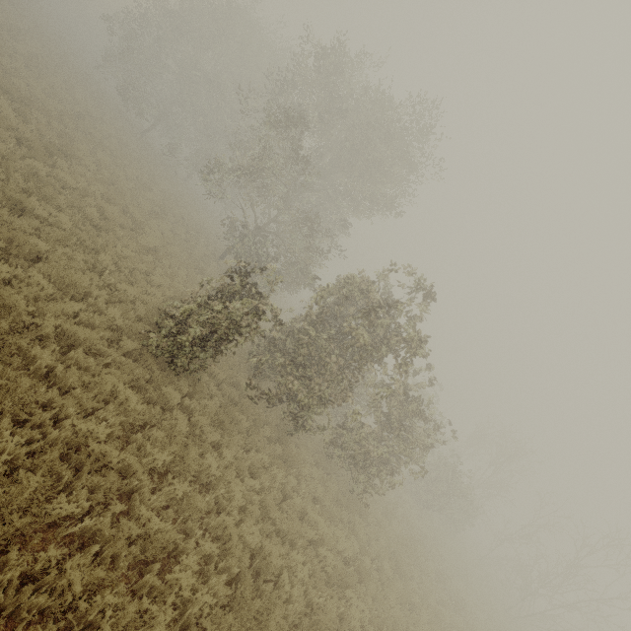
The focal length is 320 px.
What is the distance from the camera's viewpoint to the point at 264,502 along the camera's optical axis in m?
8.62

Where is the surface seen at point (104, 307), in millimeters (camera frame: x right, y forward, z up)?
(-5619, 8383, 223)

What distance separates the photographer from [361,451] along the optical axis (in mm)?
12188

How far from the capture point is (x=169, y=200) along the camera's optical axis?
74.3 feet

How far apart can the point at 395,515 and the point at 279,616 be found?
42.8 feet

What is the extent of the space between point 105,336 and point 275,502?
621 cm

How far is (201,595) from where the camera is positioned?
18.0 ft

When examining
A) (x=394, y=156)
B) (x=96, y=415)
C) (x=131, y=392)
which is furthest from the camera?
(x=394, y=156)

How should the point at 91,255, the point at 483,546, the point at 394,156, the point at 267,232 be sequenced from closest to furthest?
the point at 91,255
the point at 394,156
the point at 267,232
the point at 483,546

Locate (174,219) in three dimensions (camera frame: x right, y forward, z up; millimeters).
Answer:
(-8913, 19875, 6056)

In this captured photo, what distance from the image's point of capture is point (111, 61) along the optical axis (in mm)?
30578

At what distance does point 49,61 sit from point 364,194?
24.3 metres

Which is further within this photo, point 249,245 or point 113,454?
point 249,245

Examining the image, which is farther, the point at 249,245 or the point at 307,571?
the point at 249,245

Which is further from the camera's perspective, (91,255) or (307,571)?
(91,255)

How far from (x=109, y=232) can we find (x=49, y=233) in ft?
10.5

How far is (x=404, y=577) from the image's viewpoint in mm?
12758

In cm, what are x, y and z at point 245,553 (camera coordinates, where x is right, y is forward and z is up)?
(-155, 703, -530)

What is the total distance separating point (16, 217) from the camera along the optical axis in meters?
7.65

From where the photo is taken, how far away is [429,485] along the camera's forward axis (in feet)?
78.0

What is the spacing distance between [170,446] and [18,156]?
10.5 metres

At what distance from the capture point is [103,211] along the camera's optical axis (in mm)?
12594

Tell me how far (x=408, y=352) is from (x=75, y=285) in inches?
369
